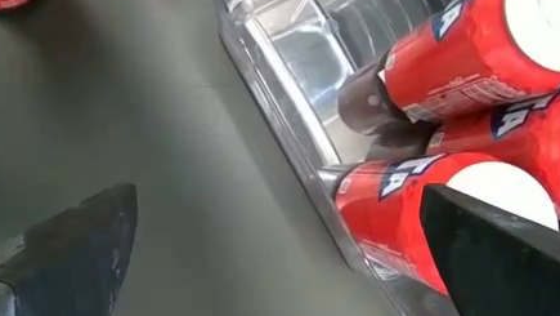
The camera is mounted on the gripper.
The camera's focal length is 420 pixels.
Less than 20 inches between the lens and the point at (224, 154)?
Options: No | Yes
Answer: Yes
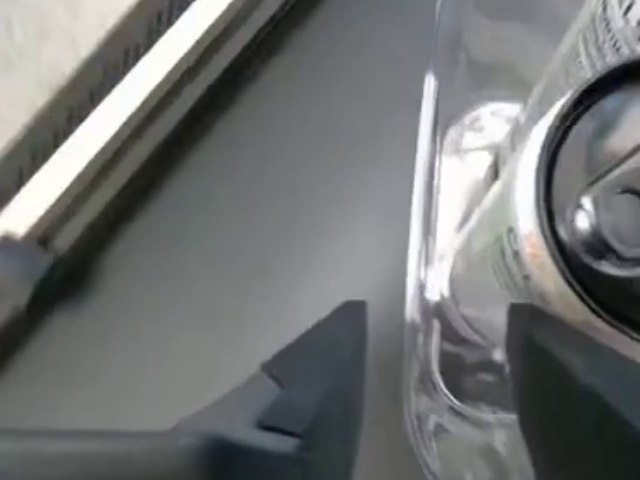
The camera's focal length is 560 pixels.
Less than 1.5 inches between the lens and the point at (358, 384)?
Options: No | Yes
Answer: No
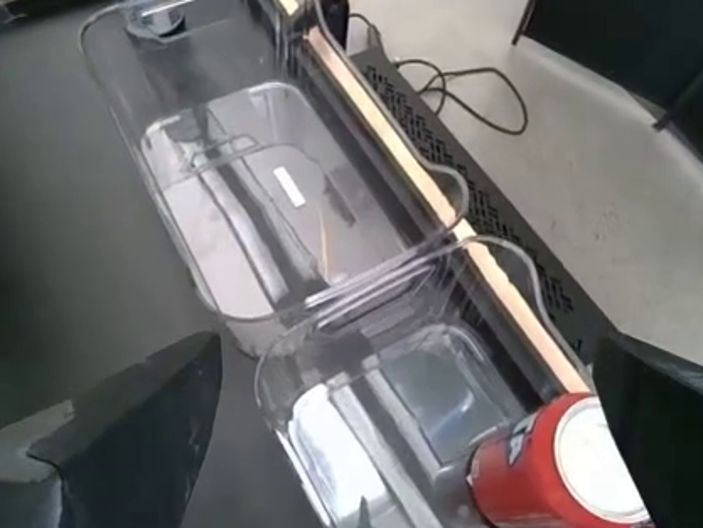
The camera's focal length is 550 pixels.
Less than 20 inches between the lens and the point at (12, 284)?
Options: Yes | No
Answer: Yes
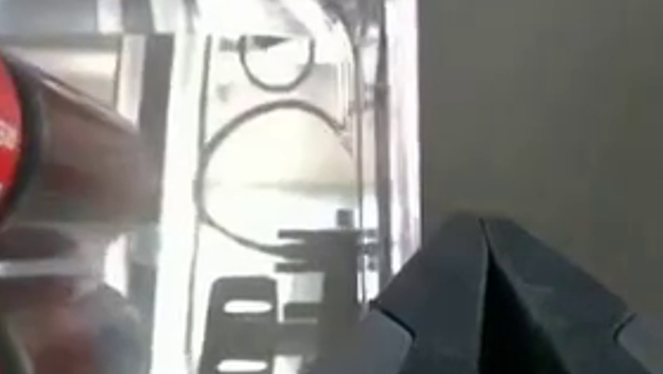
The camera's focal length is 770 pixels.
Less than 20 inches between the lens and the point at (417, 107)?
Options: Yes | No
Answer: Yes
